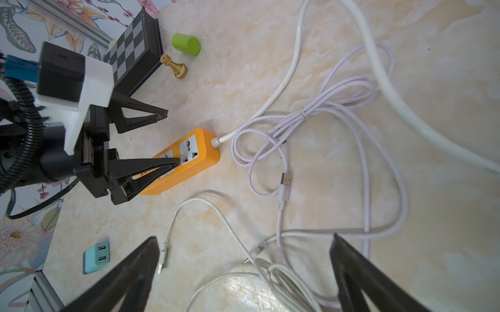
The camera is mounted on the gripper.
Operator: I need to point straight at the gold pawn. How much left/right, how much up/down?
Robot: Approximately 13.6 cm to the left and 7.1 cm up.
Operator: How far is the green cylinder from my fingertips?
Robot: roughly 34.1 cm
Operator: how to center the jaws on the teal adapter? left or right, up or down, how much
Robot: Adjust 28.7 cm to the left and 23.5 cm down.
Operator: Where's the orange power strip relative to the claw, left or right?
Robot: It's left for the orange power strip.
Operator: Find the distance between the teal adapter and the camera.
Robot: That's 33.6 cm.
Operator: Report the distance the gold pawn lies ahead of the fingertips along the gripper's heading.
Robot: Something like 30.1 cm.
